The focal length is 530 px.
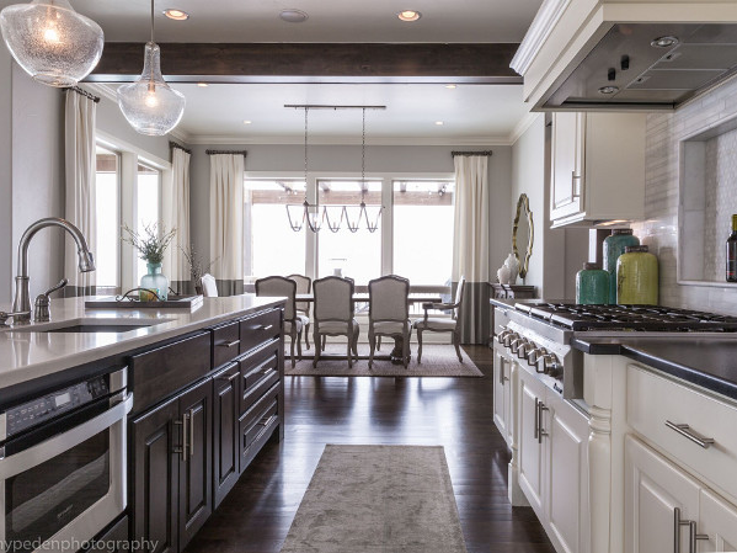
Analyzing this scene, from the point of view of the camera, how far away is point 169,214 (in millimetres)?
7091

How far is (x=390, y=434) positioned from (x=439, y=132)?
485cm

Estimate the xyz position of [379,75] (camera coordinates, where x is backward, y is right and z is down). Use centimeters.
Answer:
(-422, 9, -160)

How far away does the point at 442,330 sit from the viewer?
5835 millimetres

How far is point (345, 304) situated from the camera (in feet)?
18.2

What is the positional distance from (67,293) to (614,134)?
4.59 metres

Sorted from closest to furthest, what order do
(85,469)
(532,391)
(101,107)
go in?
(85,469) → (532,391) → (101,107)

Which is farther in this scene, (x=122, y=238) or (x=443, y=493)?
(x=122, y=238)

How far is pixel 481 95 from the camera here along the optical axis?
554cm

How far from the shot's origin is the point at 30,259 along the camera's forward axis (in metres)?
4.27

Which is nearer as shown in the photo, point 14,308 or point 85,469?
point 85,469

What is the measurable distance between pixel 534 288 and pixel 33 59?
5240 millimetres

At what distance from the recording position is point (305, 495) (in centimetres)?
246

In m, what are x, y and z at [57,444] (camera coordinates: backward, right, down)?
(-1.09, -0.64, 0.34)

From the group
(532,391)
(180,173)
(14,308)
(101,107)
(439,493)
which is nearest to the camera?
(14,308)

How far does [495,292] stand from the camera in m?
7.02

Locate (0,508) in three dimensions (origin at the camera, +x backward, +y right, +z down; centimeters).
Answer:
(-95, -66, 41)

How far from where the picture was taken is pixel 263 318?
281 cm

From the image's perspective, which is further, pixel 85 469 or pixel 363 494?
pixel 363 494

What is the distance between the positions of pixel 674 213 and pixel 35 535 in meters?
2.44

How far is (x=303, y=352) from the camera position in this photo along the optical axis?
6.49 m

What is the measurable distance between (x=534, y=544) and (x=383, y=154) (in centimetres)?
616

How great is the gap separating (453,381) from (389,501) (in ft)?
8.63
